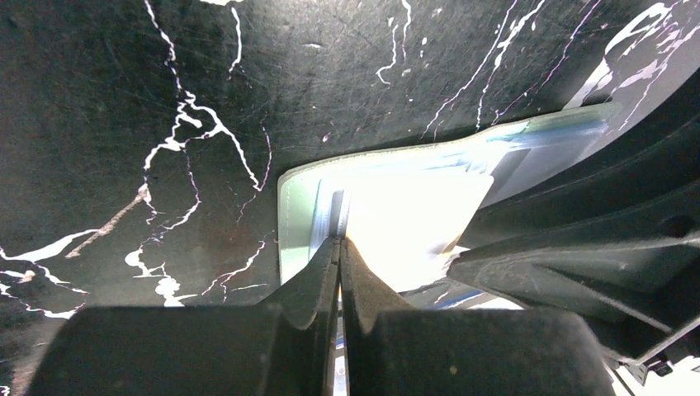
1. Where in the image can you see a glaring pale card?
x=413, y=223
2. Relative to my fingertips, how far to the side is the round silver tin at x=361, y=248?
No round silver tin in view, so I can't say.
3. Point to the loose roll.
This image doesn't seem to have a loose roll in it.
